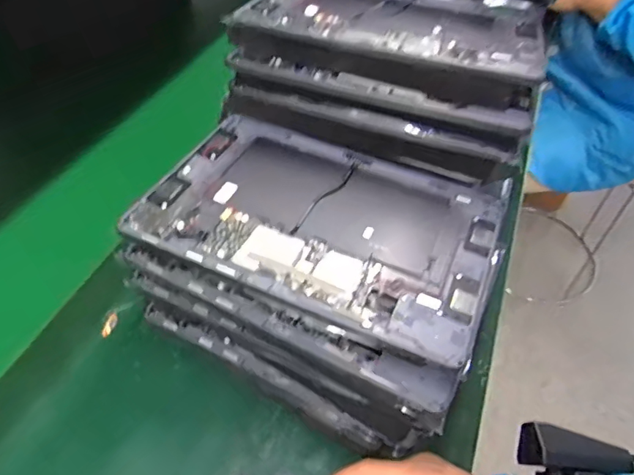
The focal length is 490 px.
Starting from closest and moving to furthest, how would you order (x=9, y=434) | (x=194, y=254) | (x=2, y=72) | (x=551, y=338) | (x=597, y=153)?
(x=194, y=254)
(x=9, y=434)
(x=2, y=72)
(x=597, y=153)
(x=551, y=338)

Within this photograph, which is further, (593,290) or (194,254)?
(593,290)

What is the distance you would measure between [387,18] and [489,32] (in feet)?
0.364

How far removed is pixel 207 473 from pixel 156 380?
0.089m

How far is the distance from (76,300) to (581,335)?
1.279 meters

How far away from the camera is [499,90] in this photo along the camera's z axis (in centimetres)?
37.9

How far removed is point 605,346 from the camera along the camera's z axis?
4.269 ft

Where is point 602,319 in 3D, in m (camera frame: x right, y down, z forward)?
(0.764, 0.219, 1.306)

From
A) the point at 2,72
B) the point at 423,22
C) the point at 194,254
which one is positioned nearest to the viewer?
the point at 194,254

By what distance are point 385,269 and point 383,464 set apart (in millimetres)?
132

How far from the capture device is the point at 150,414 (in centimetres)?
40.8

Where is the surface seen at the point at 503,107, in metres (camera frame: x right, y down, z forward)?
(0.149, -0.104, 0.390)

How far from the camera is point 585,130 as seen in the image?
94.9cm

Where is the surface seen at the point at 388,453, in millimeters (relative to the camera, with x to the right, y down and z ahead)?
(56, 171, 387)

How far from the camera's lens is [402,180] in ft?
1.349

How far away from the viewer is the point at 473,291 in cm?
33.5

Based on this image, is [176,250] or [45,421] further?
[45,421]

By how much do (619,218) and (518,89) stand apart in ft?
4.108

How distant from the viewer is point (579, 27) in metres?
0.887

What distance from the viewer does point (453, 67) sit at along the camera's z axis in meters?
0.376

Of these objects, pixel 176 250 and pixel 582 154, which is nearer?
pixel 176 250

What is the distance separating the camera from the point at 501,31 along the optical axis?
17.95 inches

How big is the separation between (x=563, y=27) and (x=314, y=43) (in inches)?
29.76
